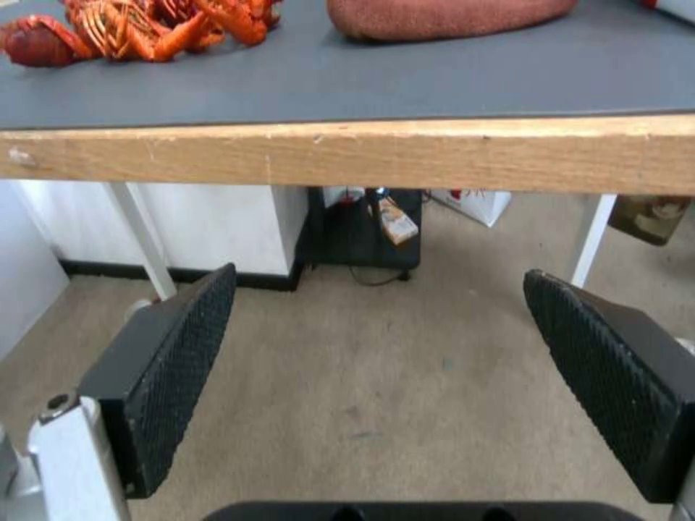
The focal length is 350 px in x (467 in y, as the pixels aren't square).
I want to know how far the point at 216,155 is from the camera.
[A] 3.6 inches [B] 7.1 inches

B

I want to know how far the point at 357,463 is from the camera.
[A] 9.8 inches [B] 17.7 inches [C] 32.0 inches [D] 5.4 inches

C

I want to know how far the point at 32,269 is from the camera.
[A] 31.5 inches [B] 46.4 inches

B

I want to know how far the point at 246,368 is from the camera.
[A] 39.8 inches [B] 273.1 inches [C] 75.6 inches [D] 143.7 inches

A

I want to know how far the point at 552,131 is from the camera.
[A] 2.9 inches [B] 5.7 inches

B

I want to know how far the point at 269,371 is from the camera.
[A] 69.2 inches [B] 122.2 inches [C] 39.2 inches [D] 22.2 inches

C

